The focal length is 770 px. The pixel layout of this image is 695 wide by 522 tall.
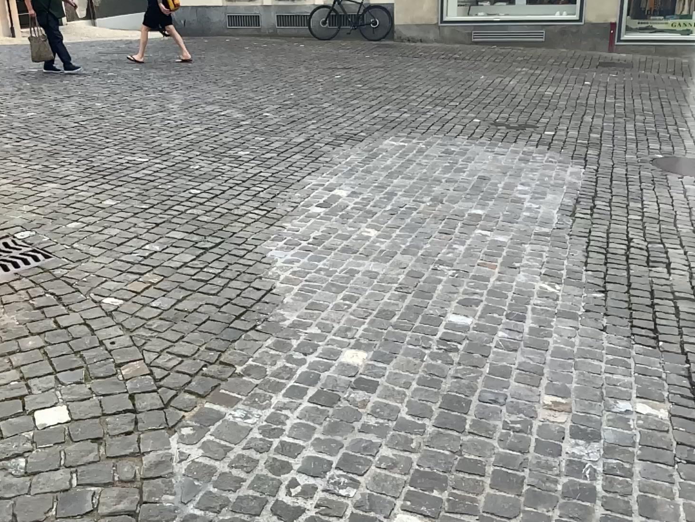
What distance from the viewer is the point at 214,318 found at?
336 centimetres

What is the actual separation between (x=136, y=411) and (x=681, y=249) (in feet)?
11.6

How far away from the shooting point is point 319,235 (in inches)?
178

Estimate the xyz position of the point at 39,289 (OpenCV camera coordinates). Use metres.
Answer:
(-1.47, 0.14, 3.57)

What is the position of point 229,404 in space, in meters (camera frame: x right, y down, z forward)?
(-0.42, 0.51, 2.71)

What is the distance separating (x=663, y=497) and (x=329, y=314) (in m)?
1.56

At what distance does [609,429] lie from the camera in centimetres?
274

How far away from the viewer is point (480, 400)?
9.42 ft

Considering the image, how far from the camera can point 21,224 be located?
14.5ft

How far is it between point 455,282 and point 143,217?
196 centimetres

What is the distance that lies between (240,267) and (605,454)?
2028 mm

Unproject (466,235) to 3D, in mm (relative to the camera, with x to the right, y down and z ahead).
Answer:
(716, -155, 4692)

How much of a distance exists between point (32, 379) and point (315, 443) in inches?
43.6

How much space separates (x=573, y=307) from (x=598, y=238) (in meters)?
1.20

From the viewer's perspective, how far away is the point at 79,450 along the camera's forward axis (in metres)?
2.40

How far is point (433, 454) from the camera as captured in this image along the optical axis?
99.8 inches

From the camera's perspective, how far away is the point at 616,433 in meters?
2.72

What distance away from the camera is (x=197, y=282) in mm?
3727
